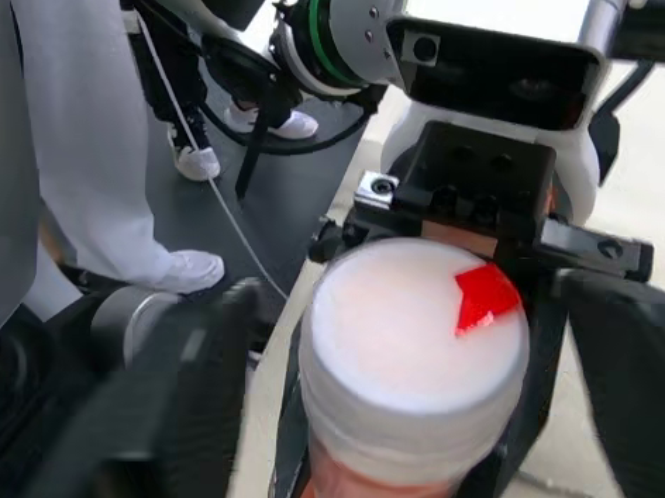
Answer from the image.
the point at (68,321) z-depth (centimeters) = 44.2
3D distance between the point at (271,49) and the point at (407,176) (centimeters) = 20.4
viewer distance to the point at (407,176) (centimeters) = 13.4
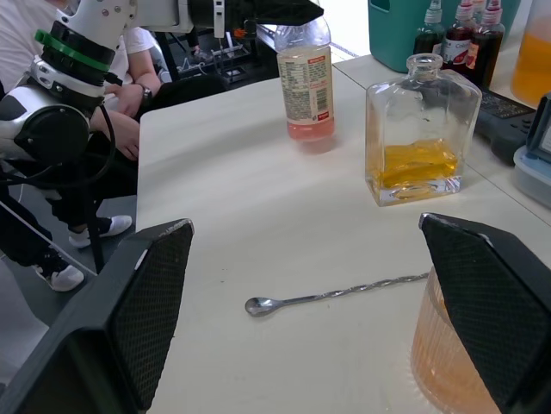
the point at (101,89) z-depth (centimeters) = 36.6
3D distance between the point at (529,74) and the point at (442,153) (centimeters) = 25.7
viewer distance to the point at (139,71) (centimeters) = 110.8
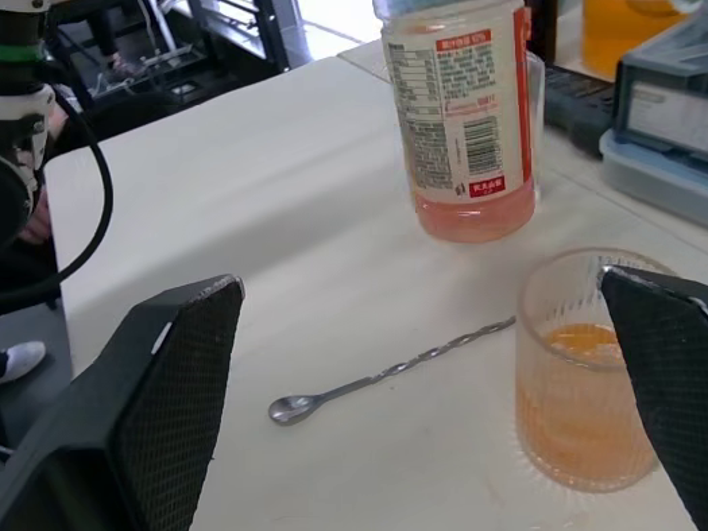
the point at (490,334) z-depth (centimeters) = 31.8
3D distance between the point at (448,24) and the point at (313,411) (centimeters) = 21.9
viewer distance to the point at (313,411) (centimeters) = 29.8
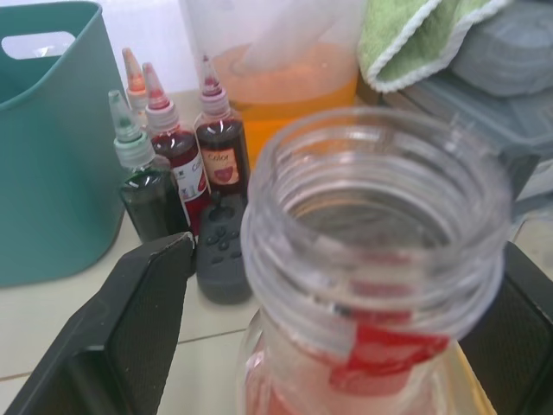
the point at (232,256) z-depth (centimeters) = 23.6
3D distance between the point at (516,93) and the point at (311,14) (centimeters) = 16.2
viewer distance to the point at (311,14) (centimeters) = 26.0
